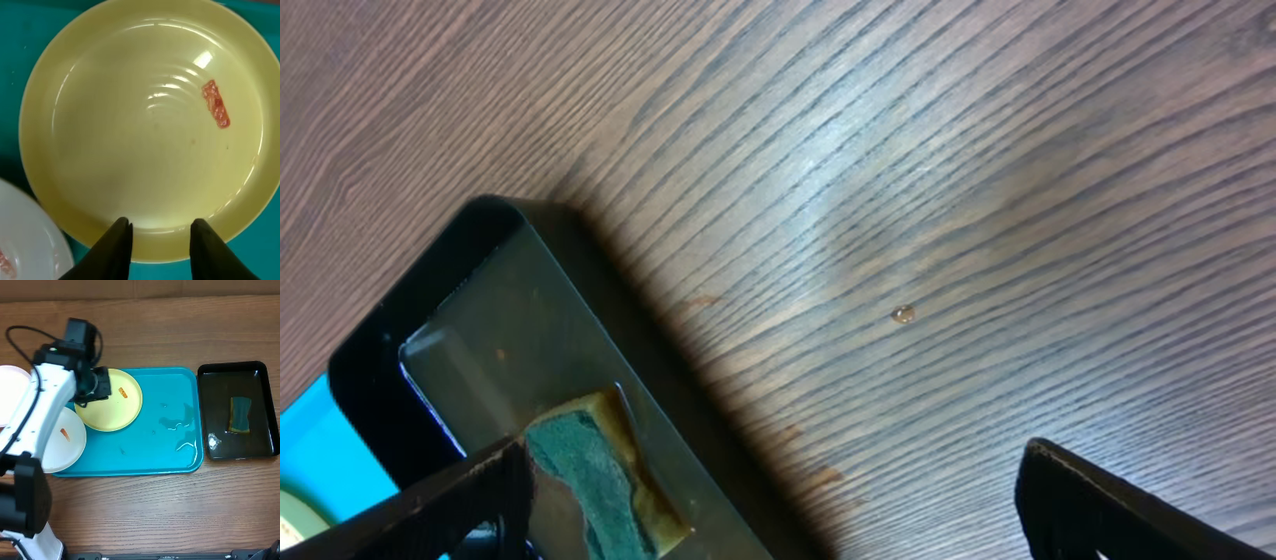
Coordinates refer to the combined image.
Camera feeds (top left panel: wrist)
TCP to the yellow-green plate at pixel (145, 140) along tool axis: 103 millimeters.
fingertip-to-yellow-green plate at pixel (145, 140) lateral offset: 12 millimeters left.
